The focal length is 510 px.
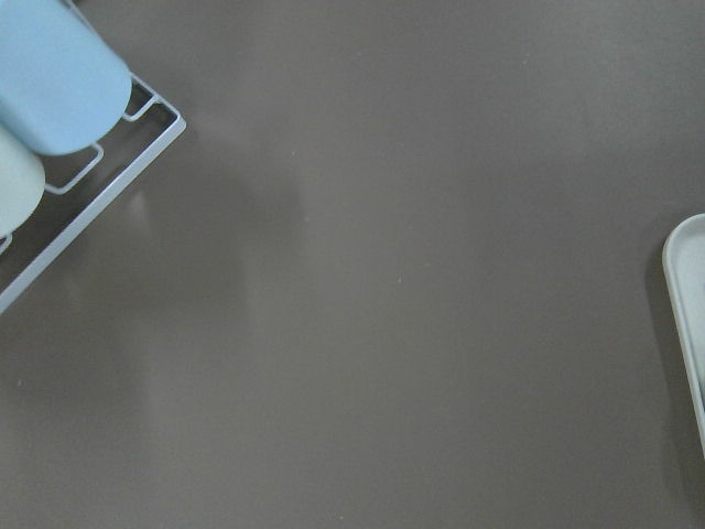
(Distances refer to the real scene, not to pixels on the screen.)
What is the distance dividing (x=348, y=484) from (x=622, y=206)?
267 millimetres

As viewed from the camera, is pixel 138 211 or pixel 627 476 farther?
pixel 138 211

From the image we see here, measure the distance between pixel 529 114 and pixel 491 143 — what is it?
0.04 meters

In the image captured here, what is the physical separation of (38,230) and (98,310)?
0.07m

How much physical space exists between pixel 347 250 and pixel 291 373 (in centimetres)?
9.1

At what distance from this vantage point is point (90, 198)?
368 mm

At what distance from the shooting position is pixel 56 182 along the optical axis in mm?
368

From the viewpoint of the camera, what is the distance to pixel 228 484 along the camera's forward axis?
326 mm

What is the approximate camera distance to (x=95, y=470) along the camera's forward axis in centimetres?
32.9

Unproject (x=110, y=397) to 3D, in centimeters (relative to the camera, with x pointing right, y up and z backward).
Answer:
(-16.0, -8.6, -33.9)

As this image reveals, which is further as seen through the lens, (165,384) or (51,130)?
(165,384)

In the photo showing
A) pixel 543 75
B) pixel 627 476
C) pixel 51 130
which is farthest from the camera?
pixel 543 75

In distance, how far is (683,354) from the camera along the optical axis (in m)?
0.33

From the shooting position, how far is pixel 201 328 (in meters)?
0.35

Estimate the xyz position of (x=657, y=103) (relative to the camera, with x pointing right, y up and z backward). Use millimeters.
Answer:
(225, 122, -377)

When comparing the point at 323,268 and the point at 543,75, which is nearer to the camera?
the point at 323,268

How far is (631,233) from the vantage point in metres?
0.36

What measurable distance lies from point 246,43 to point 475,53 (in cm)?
17.5

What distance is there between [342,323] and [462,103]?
0.608 feet

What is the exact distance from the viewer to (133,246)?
1.185 ft

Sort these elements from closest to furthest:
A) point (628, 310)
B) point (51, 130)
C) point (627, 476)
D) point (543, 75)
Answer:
point (51, 130)
point (627, 476)
point (628, 310)
point (543, 75)

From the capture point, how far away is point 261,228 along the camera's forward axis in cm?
36.2

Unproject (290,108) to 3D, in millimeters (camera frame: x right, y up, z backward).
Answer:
(-47, 118, -381)
